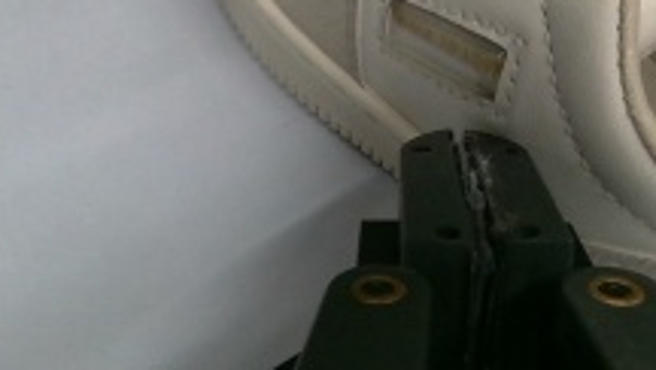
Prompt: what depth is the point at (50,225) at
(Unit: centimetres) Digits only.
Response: 13.0

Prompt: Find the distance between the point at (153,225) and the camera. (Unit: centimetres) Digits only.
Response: 13.2

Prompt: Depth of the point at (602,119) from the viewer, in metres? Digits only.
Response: 0.085

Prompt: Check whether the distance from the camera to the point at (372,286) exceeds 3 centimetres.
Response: yep

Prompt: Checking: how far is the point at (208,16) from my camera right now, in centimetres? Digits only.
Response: 15.4

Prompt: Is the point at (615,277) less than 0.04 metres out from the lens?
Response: nope

